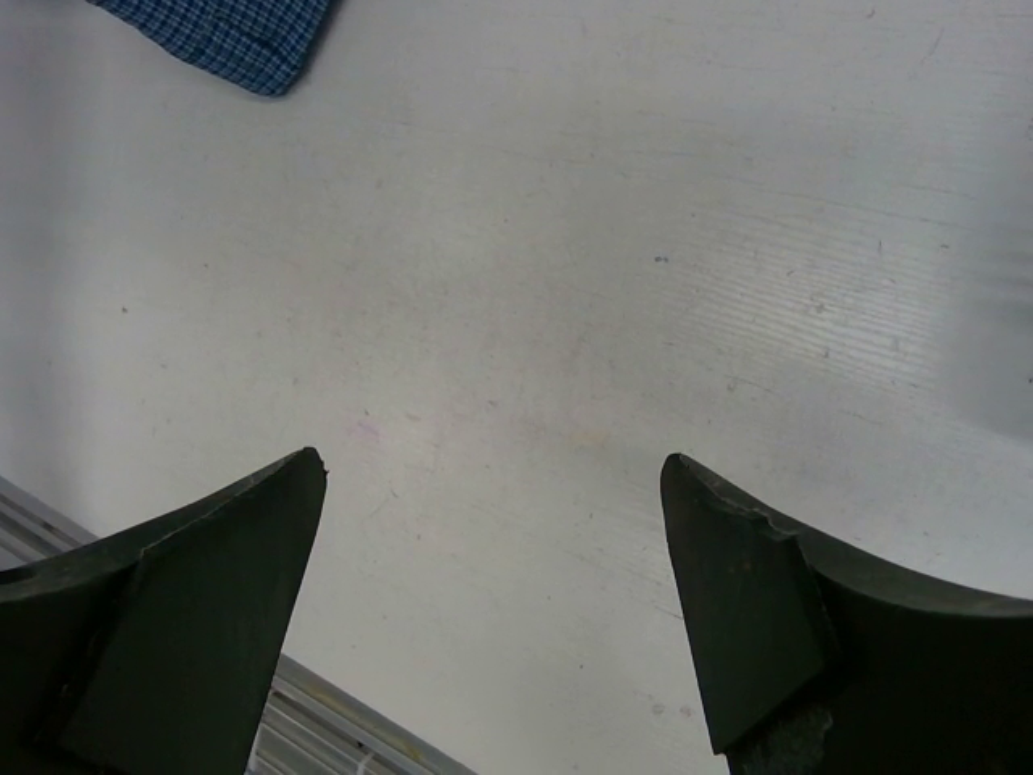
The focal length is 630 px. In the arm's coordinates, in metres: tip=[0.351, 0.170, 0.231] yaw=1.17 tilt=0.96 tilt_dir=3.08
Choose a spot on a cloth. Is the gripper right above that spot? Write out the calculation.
Cloth: pixel (255, 44)
Spot straight below the gripper: (676, 427)
Gap right in the picture ≈ -0.270 m
Gap up in the picture ≈ 0.250 m
Picture right, in the arm's axes = (cos(yaw), sin(yaw)) = (cos(1.17), sin(1.17)) = (0.390, 0.921)
Picture up, in the arm's axes = (-sin(yaw), cos(yaw)) = (-0.921, 0.390)
Move = gap right × picture right + gap up × picture up = -0.270 × (0.390, 0.921) + 0.250 × (-0.921, 0.390) = (-0.336, -0.151) m
Target = tip + move = (0.351, 0.170) + (-0.336, -0.151) = (0.015, 0.019) m
Length of the move = √((-0.336)² + (-0.151)²) = 0.368 m
Lined up (within 0.02 m)? 0.368 ≥ 0.02, so no
